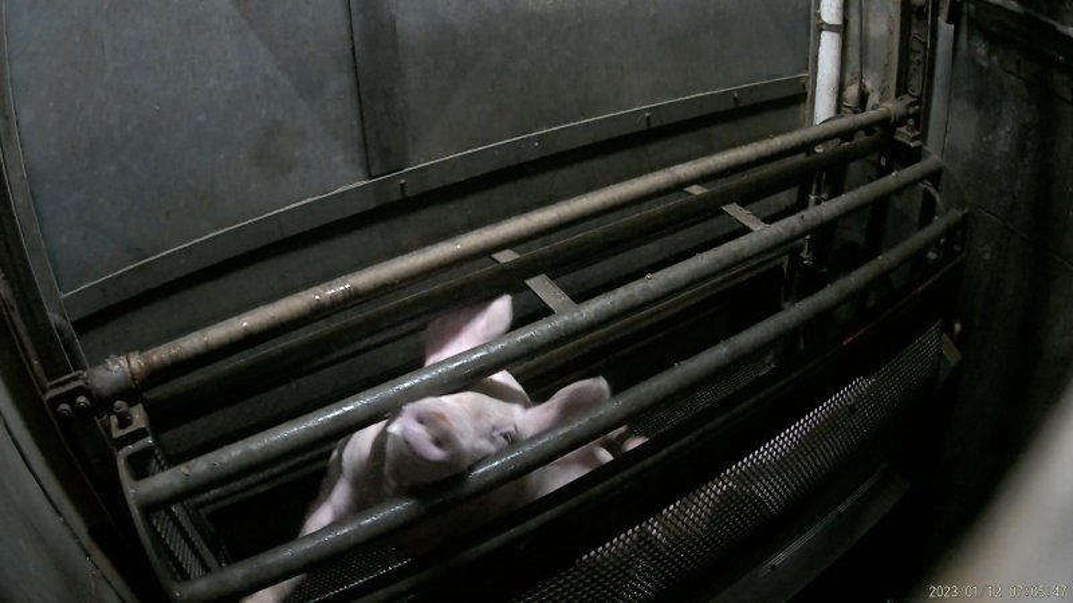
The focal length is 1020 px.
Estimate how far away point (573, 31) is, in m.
3.453
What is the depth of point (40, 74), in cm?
259.2
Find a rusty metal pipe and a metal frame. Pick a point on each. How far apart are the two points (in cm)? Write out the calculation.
Rusty metal pipe: pixel (443, 255), depth ≈ 257.5 cm
Metal frame: pixel (500, 351), depth ≈ 238.7 cm
Offset across the image ≈ 27.9 cm
Depth offset = 257.5 - 238.7 = 18.8 cm
Total distance = sqrt(offset across the image^2 + depth offset^2) = sqrt(27.9^2 + 18.8^2) = 33.6 cm
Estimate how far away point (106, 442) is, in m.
2.368
